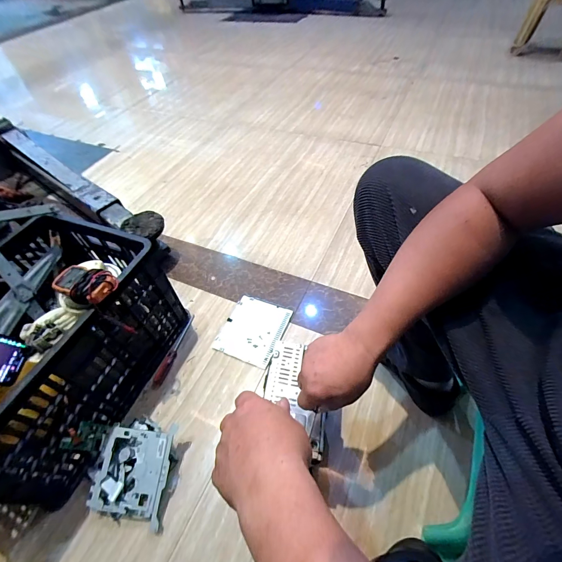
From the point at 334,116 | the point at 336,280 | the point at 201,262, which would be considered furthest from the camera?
the point at 334,116

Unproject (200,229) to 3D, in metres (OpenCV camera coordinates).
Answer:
(-0.288, -0.183, 1.079)

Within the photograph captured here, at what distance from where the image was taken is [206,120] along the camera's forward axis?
164.8 centimetres

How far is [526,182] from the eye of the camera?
0.922 feet

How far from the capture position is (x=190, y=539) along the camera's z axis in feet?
1.817

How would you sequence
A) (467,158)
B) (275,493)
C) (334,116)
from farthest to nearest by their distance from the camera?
(334,116) → (467,158) → (275,493)

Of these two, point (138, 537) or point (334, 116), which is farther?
point (334, 116)

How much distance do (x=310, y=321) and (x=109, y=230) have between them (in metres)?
0.527

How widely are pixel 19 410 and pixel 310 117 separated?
1.656 m

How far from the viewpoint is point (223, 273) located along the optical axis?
0.941 metres

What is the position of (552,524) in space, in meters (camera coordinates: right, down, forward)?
(0.225, 0.202, 0.250)

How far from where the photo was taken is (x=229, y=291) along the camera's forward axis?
89.5 centimetres

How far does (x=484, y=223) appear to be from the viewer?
32.1cm

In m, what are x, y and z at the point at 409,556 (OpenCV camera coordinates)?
(0.196, 0.419, 0.460)

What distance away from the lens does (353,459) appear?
60.8 centimetres

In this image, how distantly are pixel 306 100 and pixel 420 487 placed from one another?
1.892 metres

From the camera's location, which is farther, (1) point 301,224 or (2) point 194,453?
(1) point 301,224

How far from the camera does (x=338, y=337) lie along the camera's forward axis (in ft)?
1.267

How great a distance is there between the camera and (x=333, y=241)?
992 millimetres

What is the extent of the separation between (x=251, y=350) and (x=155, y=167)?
1050 millimetres

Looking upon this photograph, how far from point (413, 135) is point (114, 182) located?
135.6cm

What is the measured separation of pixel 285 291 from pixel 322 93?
5.104ft
